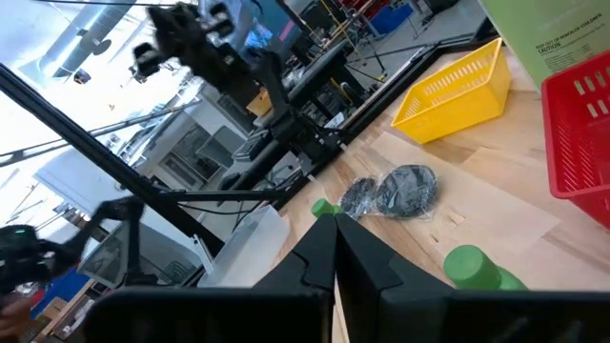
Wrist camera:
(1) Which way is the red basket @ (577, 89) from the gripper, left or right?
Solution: Right.
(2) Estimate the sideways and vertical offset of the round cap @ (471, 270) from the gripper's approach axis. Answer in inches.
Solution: 2.9 in right, 1.8 in down.
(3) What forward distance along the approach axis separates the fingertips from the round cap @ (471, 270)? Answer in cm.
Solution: Roughly 3.3 cm.
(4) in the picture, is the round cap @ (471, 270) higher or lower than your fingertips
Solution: Lower.
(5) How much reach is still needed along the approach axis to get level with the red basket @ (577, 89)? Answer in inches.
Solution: Roughly 7.4 in.
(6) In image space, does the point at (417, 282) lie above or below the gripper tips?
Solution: Below.
